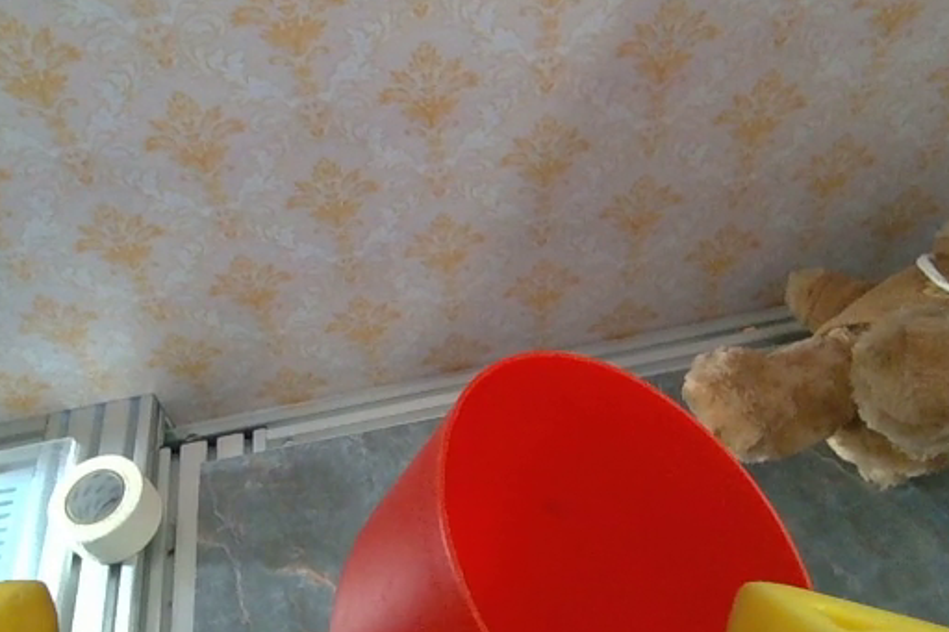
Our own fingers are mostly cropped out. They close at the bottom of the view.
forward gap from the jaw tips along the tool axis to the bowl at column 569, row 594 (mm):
64
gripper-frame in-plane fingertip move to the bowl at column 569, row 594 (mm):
right by 44, down by 60
